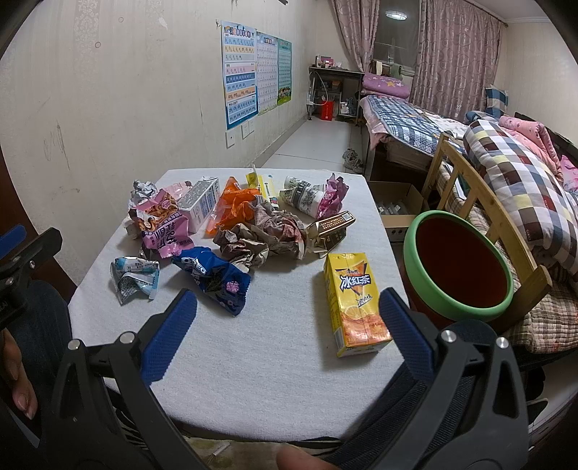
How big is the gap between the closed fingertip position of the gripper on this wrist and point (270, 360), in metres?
0.14

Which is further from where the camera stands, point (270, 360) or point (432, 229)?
point (432, 229)

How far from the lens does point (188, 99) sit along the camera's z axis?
69.0 centimetres

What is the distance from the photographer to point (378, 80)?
205.9 cm

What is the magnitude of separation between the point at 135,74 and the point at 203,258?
2.037 ft

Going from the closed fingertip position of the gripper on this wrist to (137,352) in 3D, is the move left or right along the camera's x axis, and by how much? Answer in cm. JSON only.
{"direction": "left", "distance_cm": 5.6}

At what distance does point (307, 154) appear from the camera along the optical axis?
68.38 inches

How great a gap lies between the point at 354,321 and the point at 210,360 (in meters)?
0.17

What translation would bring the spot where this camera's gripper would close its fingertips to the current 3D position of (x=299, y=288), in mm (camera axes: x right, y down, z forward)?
(14, 46, 165)

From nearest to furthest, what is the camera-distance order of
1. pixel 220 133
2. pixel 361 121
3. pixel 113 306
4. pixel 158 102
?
1. pixel 113 306
2. pixel 158 102
3. pixel 220 133
4. pixel 361 121

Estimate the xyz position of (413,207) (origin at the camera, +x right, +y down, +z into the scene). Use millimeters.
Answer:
(571, -90, 899)

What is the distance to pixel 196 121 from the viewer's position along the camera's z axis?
78.2 centimetres

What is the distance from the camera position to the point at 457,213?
0.56 metres

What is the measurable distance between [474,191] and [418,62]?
2.79 metres

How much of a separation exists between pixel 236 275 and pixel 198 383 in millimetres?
138

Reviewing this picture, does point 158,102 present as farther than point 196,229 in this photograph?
Yes

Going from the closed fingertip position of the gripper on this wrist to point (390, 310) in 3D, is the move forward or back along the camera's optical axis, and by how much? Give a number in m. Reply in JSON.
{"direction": "back", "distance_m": 0.036}

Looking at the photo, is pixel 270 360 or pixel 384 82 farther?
pixel 384 82

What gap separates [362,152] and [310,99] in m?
1.35

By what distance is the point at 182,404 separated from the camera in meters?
0.16

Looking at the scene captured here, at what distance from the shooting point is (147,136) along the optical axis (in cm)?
56.7

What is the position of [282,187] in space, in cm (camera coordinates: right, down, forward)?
(-1.3, -8.8, 48.4)

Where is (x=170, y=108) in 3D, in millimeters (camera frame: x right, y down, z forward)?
(-416, -418, 622)

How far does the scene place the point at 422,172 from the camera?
0.89 metres

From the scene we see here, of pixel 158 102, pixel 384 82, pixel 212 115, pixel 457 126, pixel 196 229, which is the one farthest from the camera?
pixel 384 82

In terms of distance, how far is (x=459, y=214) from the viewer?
545 mm

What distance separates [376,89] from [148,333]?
2.80 metres
